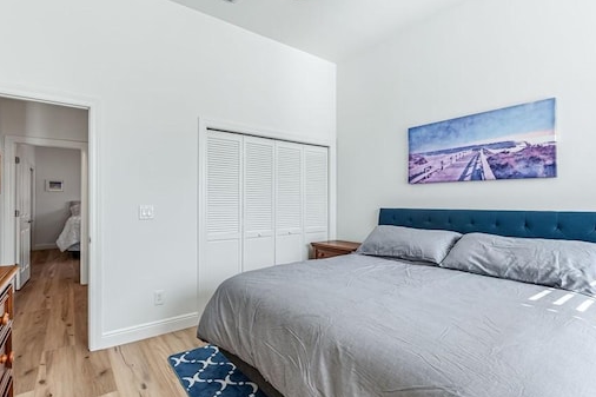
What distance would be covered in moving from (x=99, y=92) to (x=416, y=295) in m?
2.69

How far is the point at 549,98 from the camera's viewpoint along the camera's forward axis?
8.22 feet

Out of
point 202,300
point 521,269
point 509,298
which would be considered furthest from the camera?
point 202,300

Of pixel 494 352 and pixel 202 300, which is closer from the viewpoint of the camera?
pixel 494 352

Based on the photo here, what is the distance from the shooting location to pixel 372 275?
7.21 ft

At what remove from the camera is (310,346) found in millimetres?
1371

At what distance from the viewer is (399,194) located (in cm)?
344

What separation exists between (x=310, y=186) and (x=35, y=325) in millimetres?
3067

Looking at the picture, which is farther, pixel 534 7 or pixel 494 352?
pixel 534 7

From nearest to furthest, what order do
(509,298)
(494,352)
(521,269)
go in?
(494,352), (509,298), (521,269)

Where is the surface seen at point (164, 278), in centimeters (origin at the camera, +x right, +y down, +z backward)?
(-120, 71, -279)

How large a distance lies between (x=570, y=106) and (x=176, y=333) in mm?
3582

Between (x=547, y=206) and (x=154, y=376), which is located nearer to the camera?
(x=154, y=376)

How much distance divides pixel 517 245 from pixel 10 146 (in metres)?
5.24

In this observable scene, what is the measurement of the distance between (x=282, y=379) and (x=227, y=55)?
2.93m

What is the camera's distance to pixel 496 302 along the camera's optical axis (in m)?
1.65

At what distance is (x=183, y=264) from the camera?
290 centimetres

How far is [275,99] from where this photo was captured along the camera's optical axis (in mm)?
3569

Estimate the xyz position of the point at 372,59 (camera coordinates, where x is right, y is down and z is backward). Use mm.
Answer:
(837, -1579, -3719)

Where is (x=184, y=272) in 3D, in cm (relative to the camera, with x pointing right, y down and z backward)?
(-106, 69, -291)

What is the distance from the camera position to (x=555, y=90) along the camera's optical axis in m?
2.49

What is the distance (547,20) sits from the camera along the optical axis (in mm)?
2530

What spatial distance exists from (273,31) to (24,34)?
84.5 inches
